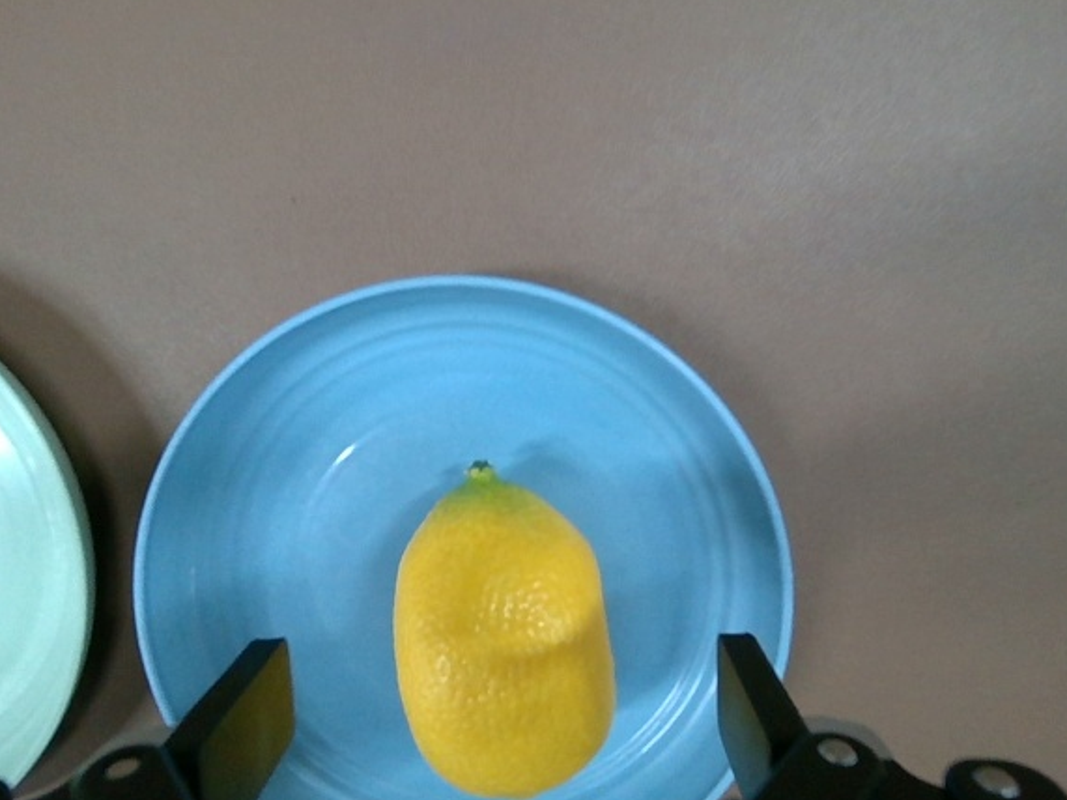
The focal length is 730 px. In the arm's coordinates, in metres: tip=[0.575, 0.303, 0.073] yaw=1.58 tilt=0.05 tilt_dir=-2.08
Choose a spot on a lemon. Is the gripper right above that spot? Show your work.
Lemon: at (505, 670)
Spot straight below the gripper: (511, 622)
Offset right in the image ≈ -0.001 m
Offset up in the image ≈ -0.010 m
Image right, in the arm's axes = (cos(yaw), sin(yaw)) = (cos(1.58), sin(1.58)) = (-0.009, 1.000)
Image up, in the arm's axes = (-sin(yaw), cos(yaw)) = (-1.000, -0.009)
Move = offset right × image right + offset up × image up = -0.001 × (-0.009, 1.000) + (-0.010) × (-1.000, -0.009) = (0.010, -0.001) m
New position = tip + move = (0.575, 0.303) + (0.010, -0.001) = (0.585, 0.302) m
Length of the move = √(0.010² + (-0.001)²) = 0.010 m
Lined up (within 0.02 m)? 0.010 < 0.02, so yes
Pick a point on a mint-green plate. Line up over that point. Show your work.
Mint-green plate: at (19, 524)
Spot straight below the gripper: (511, 622)
Offset right in the image ≈ -0.153 m
Offset up in the image ≈ 0.014 m
Image right, in the arm's axes = (cos(yaw), sin(yaw)) = (cos(1.58), sin(1.58)) = (-0.009, 1.000)
Image up, in the arm's axes = (-sin(yaw), cos(yaw)) = (-1.000, -0.009)
Move = offset right × image right + offset up × image up = -0.153 × (-0.009, 1.000) + 0.014 × (-1.000, -0.009) = (-0.013, -0.153) m
New position = tip + move = (0.575, 0.303) + (-0.013, -0.153) = (0.562, 0.150) m
Length of the move = √((-0.013)² + (-0.153)²) = 0.154 m
Lined up before moving (within 0.02 m)? 0.154 ≥ 0.02, so no
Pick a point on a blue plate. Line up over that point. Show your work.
Blue plate: at (314, 455)
Spot straight below the gripper: (511, 622)
Offset right in the image ≈ -0.065 m
Offset up in the image ≈ 0.034 m
Image right, in the arm's axes = (cos(yaw), sin(yaw)) = (cos(1.58), sin(1.58)) = (-0.009, 1.000)
Image up, in the arm's axes = (-sin(yaw), cos(yaw)) = (-1.000, -0.009)
Move = offset right × image right + offset up × image up = -0.065 × (-0.009, 1.000) + 0.034 × (-1.000, -0.009) = (-0.033, -0.065) m
New position = tip + move = (0.575, 0.303) + (-0.033, -0.065) = (0.542, 0.238) m
Length of the move = √((-0.033)² + (-0.065)²) = 0.073 m
Lined up before moving (within 0.02 m)? 0.073 ≥ 0.02, so no
